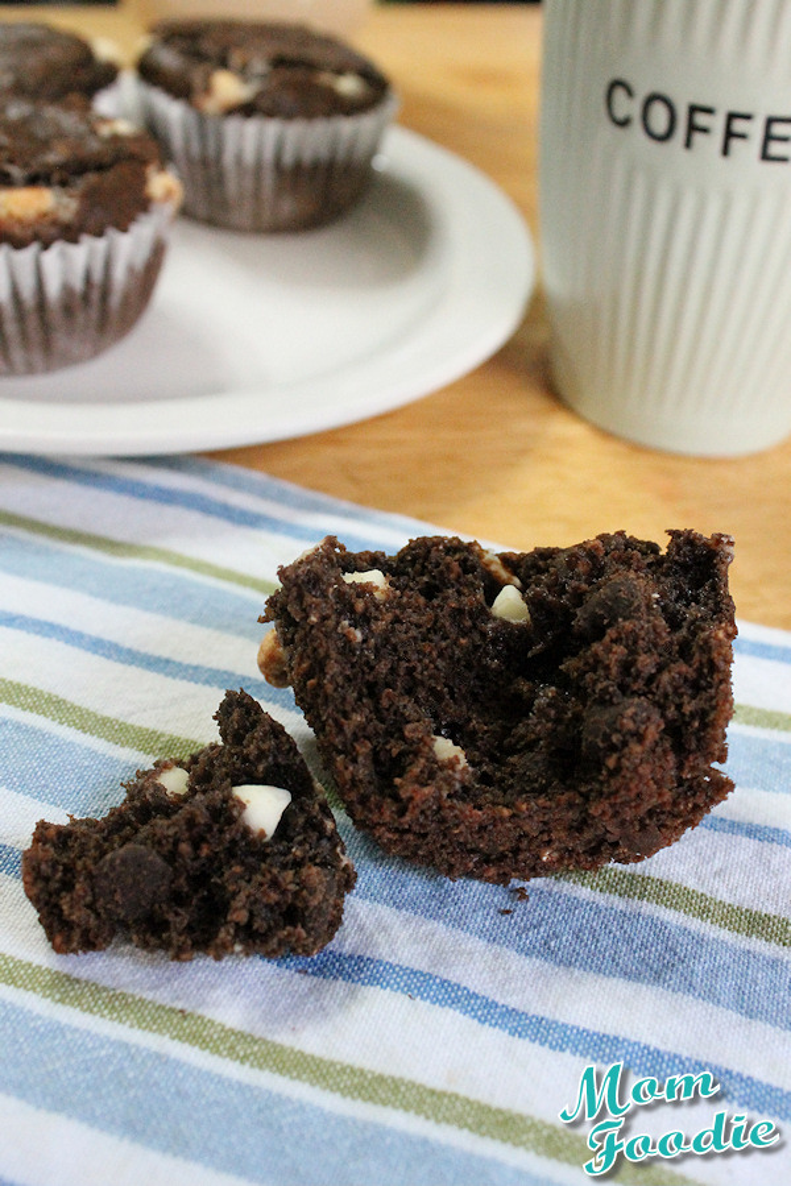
**Work out which of the muffin top located at (x=260, y=70) and the chocolate muffin located at (x=513, y=693) is closer to the camera.**
the chocolate muffin

**Can u tell how long the muffin top located at (x=260, y=70) is
Don't use digits.**
sixty-five millimetres

**Range to the fluted muffin liner located at (x=266, y=161)? Don't use digits.**
four hundred fifty millimetres

**Between the fluted muffin liner located at (x=266, y=161) and the chocolate muffin located at (x=513, y=693), how far is it? Don't use digits.**
two hundred fifteen millimetres

**Please estimate the real-world length of the chocolate muffin located at (x=513, y=693), taking its longest visible dimension. Don't use digits.**
seventy-six millimetres

